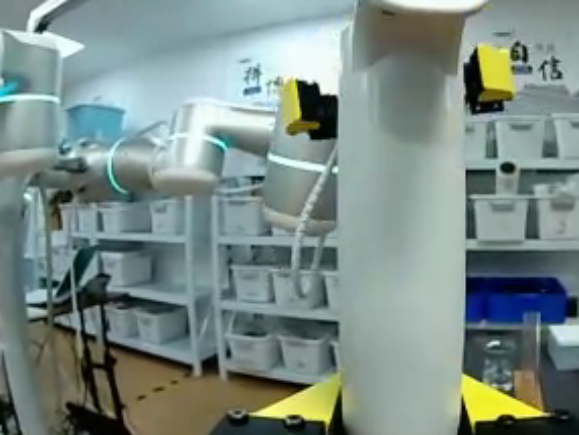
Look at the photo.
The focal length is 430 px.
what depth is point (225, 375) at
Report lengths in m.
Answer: 2.783
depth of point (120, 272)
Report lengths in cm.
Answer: 324.4
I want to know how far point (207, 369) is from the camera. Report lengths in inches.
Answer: 116.5
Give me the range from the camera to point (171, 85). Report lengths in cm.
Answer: 373.6
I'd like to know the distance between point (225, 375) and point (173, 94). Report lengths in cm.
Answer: 243.3
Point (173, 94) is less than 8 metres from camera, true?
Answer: Yes
